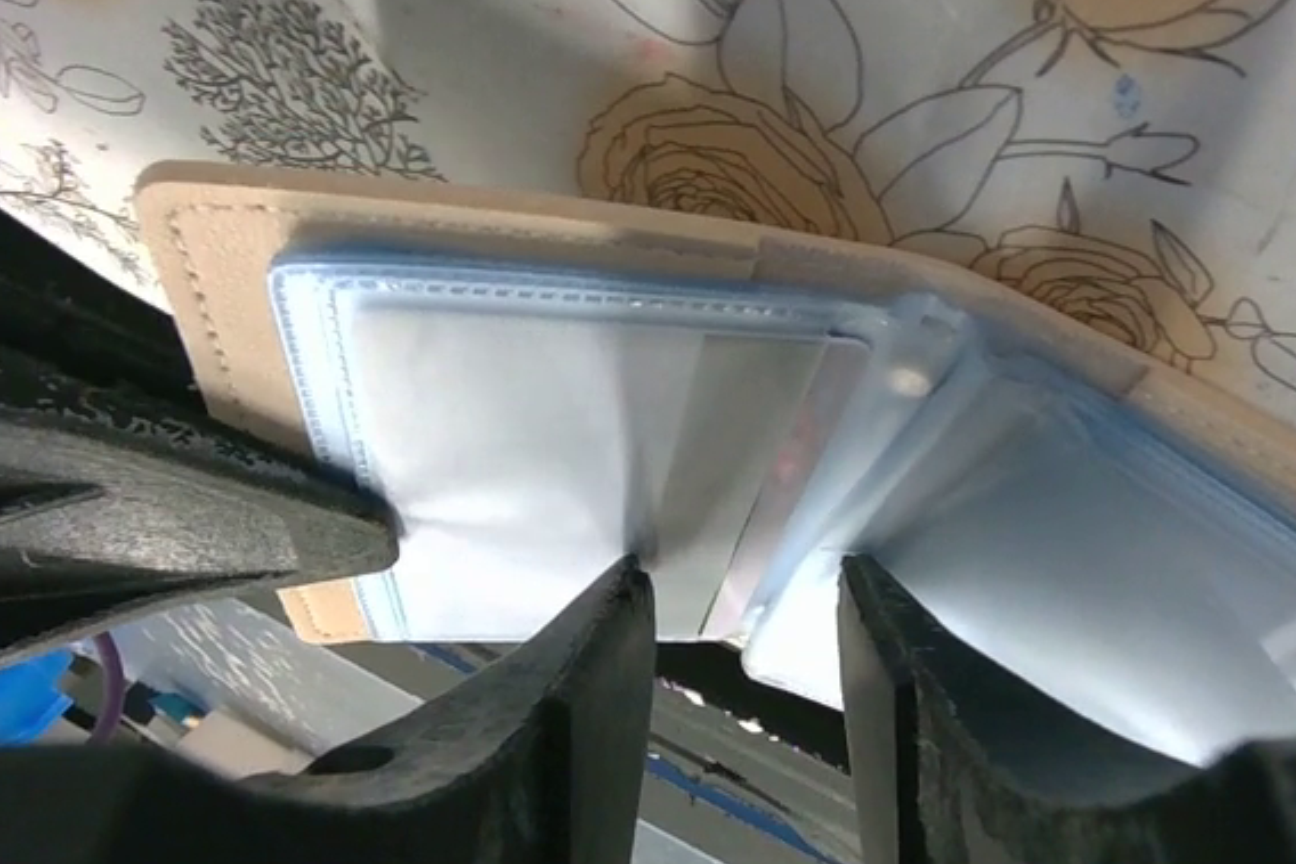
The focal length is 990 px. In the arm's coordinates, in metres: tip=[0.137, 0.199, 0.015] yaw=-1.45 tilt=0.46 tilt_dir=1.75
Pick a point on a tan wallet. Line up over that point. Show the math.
Tan wallet: pixel (220, 213)
Going straight down, the gripper lands at: (747, 571)
Error right in the picture ≈ -0.042 m
Error up in the picture ≈ 0.071 m
Picture right, in the arm's axes = (cos(yaw), sin(yaw)) = (cos(-1.45), sin(-1.45)) = (0.121, -0.993)
Picture up, in the arm's axes = (-sin(yaw), cos(yaw)) = (0.993, 0.121)
Move = error right * picture right + error up * picture up = -0.042 * (0.121, -0.993) + 0.071 * (0.993, 0.121) = (0.065, 0.050) m
Goal = tip + move = (0.137, 0.199) + (0.065, 0.050) = (0.202, 0.249) m
Length of the move = sqrt(0.065^2 + 0.050^2) = 0.082 m
Lined up before moving (within 0.02 m)? 0.082 >= 0.02, so no
